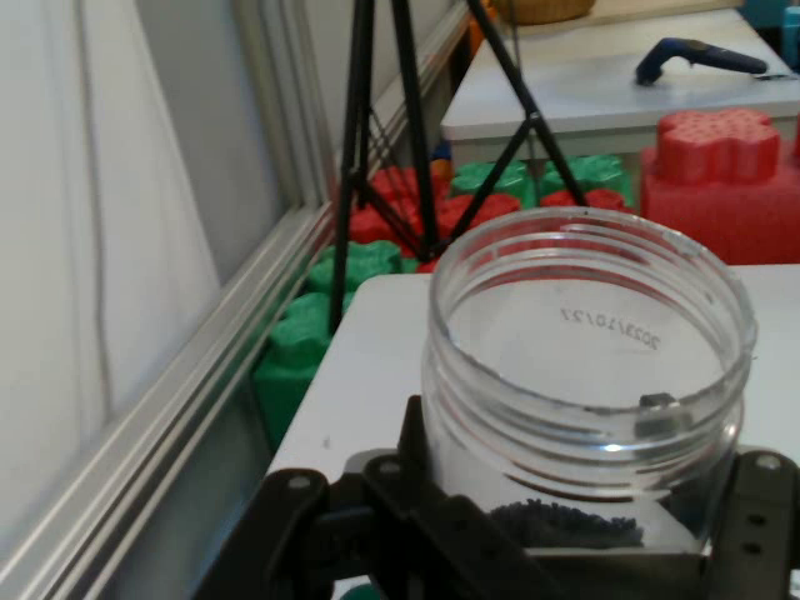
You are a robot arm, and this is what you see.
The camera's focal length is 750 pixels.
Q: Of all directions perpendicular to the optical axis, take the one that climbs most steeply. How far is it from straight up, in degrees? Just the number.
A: 28
